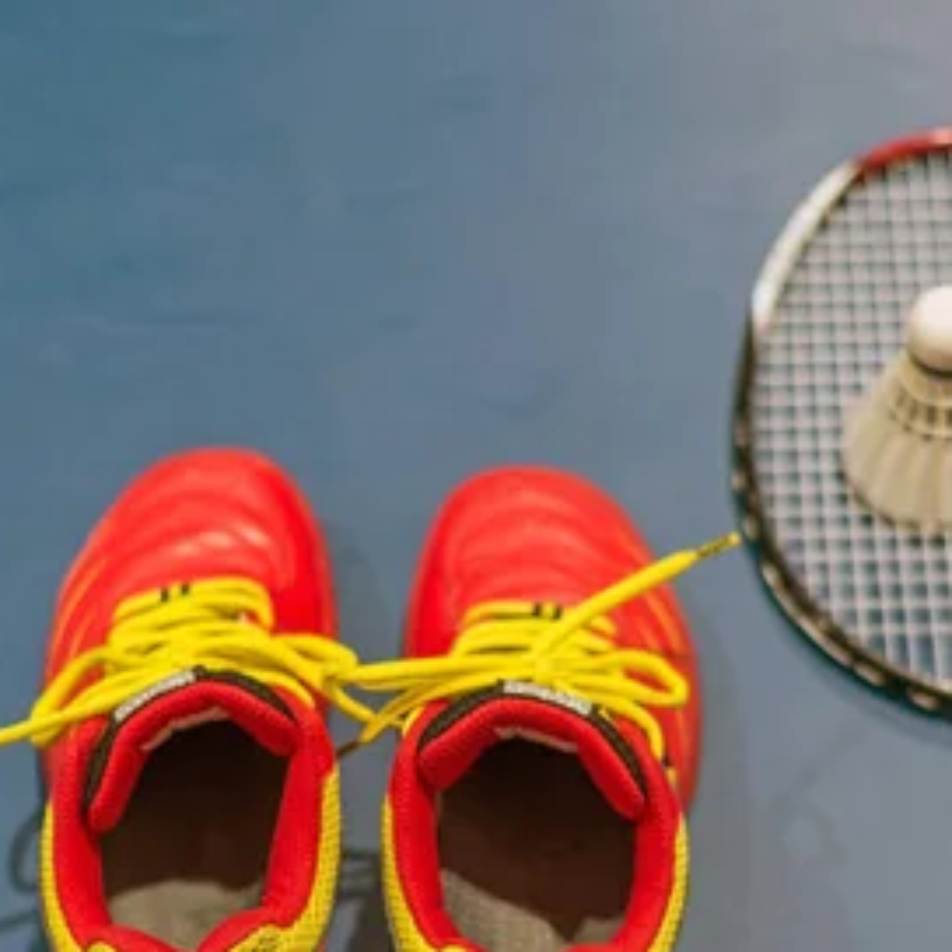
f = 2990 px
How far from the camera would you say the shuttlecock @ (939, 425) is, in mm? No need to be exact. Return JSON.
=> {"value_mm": 1036}
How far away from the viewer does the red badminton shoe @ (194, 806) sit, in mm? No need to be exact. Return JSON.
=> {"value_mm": 978}
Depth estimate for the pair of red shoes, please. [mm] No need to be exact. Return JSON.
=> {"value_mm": 983}
